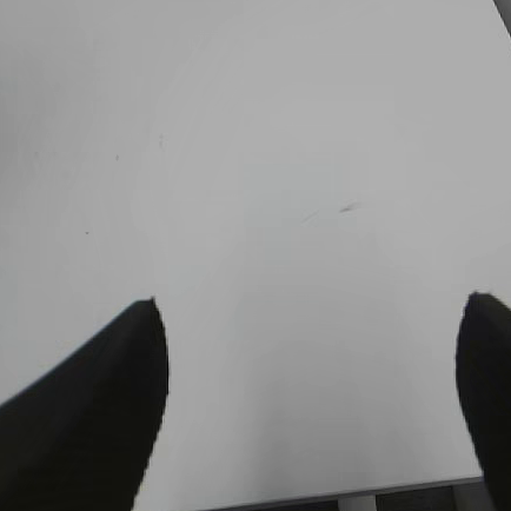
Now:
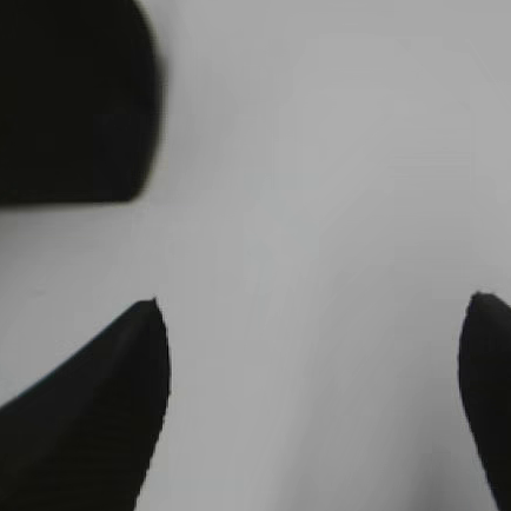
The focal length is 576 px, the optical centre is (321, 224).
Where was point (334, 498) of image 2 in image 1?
[174, 433]
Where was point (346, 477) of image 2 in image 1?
[182, 409]
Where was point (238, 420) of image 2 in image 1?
hidden
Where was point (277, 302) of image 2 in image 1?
[81, 265]
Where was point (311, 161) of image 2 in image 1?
[95, 124]
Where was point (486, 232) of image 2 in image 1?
[282, 156]
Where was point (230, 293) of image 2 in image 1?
[26, 270]
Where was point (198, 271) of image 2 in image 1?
out of view
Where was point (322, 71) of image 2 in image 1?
[91, 36]
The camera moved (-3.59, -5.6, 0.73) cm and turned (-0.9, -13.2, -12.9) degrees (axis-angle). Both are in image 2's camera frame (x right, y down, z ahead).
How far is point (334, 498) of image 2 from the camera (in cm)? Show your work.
Match in image 1: (174, 433)
Lens distortion: small
Without the rotation = (174, 433) rotated by (0.9, 13.2, 12.9) degrees = (269, 393)
Parallax in y = 393 - 498 = -105 px
Pixels from centre = 393 - 224 = 169 px
Depth = (focal length * move down - pixels from centre * move ahead) / parallax = (576 * (-5.6) - 169 * 0.73) / (-105) = (-3225.6 - 123.37) / (-105) = -3348.97 / (-105) = 31.9 cm
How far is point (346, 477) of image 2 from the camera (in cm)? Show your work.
Match in image 1: (182, 409)
Lens distortion: small
Without the rotation = (182, 409) rotated by (0.9, 13.2, 12.9) degrees = (282, 373)
Parallax in y = 373 - 477 = -104 px
Pixels from centre = 373 - 224 = 149 px
Depth = (focal length * move down - pixels from centre * move ahead) / parallax = (576 * (-5.6) - 149 * 0.73) / (-104) = (-3225.6 - 108.77) / (-104) = -3334.37 / (-104) = 32.1 cm
